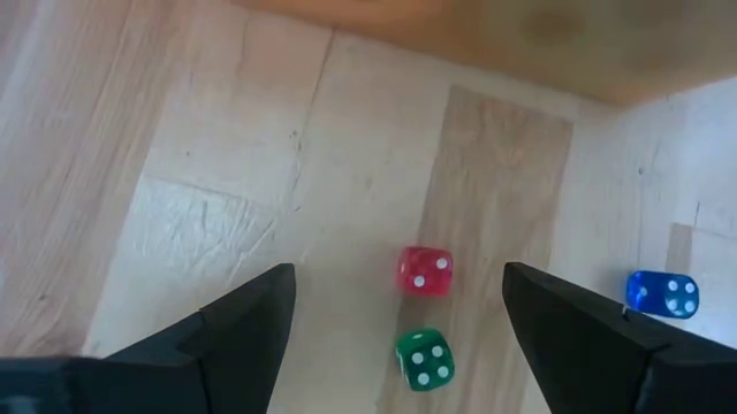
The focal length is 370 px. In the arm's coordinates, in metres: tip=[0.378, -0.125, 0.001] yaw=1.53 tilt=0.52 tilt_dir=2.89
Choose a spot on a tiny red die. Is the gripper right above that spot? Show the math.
Tiny red die: pixel (425, 270)
Going straight down, the gripper lands at: (405, 275)
Error right in the image ≈ 0.005 m
Error up in the image ≈ 0.001 m
Image right, in the arm's axes = (cos(yaw), sin(yaw)) = (cos(1.53), sin(1.53)) = (0.041, 0.999)
Image up, in the arm's axes = (-sin(yaw), cos(yaw)) = (-0.999, 0.041)
Move = error right * image right + error up * image up = 0.005 * (0.041, 0.999) + 0.001 * (-0.999, 0.041) = (-0.001, 0.005) m
New position = tip + move = (0.378, -0.125) + (-0.001, 0.005) = (0.377, -0.120) m
Length of the move = sqrt((-0.001)^2 + 0.005^2) = 0.005 m
Lined up (within 0.02 m)? 0.005 < 0.02, so yes
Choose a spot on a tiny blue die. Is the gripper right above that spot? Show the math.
Tiny blue die: pixel (662, 294)
Going straight down, the gripper lands at: (405, 275)
Error right in the image ≈ 0.082 m
Error up in the image ≈ -0.007 m
Image right, in the arm's axes = (cos(yaw), sin(yaw)) = (cos(1.53), sin(1.53)) = (0.041, 0.999)
Image up, in the arm's axes = (-sin(yaw), cos(yaw)) = (-0.999, 0.041)
Move = error right * image right + error up * image up = 0.082 * (0.041, 0.999) + (-0.007) * (-0.999, 0.041) = (0.010, 0.082) m
New position = tip + move = (0.378, -0.125) + (0.010, 0.082) = (0.388, -0.043) m
Length of the move = sqrt(0.010^2 + 0.082^2) = 0.083 m
Lined up (within 0.02 m)? 0.083 >= 0.02, so no
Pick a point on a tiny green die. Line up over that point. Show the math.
Tiny green die: pixel (425, 359)
Going straight down, the gripper lands at: (405, 275)
Error right in the image ≈ 0.005 m
Error up in the image ≈ -0.024 m
Image right, in the arm's axes = (cos(yaw), sin(yaw)) = (cos(1.53), sin(1.53)) = (0.041, 0.999)
Image up, in the arm's axes = (-sin(yaw), cos(yaw)) = (-0.999, 0.041)
Move = error right * image right + error up * image up = 0.005 * (0.041, 0.999) + (-0.024) * (-0.999, 0.041) = (0.024, 0.004) m
New position = tip + move = (0.378, -0.125) + (0.024, 0.004) = (0.402, -0.121) m
Length of the move = sqrt(0.024^2 + 0.004^2) = 0.024 m
Lined up before the move (within 0.02 m)? 0.024 >= 0.02, so no
